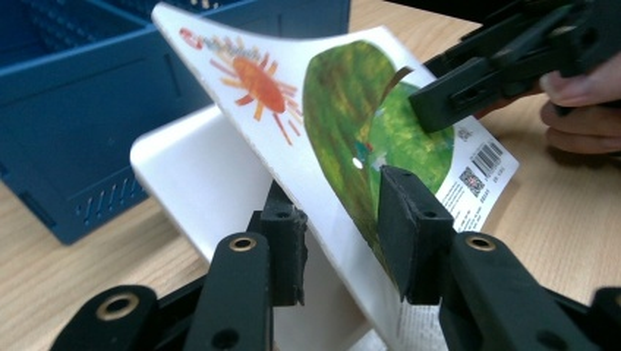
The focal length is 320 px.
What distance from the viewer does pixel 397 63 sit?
18.4cm

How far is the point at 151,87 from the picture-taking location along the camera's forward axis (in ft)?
0.528

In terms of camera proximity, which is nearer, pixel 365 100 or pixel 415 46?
pixel 365 100

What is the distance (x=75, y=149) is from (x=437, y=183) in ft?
0.578

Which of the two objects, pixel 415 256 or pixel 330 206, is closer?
pixel 415 256

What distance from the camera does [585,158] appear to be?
226 millimetres

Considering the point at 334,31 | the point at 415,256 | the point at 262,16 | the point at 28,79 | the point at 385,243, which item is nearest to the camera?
the point at 415,256

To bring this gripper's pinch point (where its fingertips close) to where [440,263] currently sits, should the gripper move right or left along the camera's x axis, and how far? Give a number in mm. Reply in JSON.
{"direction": "right", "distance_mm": 20}

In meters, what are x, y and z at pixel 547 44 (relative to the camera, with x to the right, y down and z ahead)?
(0.109, -0.060, 0.143)

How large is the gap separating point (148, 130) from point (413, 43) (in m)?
0.327

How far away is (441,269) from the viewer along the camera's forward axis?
73 millimetres

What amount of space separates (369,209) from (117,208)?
0.469 feet

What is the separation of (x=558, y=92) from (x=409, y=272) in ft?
0.499

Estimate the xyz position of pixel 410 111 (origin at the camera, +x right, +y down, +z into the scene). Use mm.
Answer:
(56, -35, 173)

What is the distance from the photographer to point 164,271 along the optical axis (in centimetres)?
15.8

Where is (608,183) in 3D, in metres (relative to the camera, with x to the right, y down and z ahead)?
(0.198, 0.006, 0.208)

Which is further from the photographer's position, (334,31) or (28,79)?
(334,31)

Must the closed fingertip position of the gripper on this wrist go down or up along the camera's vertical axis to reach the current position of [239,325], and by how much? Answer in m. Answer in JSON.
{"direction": "down", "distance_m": 0.016}

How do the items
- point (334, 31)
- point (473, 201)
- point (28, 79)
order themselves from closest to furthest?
point (28, 79) < point (473, 201) < point (334, 31)

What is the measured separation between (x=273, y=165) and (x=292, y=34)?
0.166 meters

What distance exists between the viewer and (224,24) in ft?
0.583

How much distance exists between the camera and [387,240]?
0.092 meters

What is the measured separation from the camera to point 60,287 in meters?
0.150

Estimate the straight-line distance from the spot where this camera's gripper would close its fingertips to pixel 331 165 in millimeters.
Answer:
19

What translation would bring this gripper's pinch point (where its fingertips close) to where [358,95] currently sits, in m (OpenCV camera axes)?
(0.013, -0.046, 0.044)

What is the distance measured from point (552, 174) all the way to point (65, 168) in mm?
287

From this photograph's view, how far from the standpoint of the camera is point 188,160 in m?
0.135
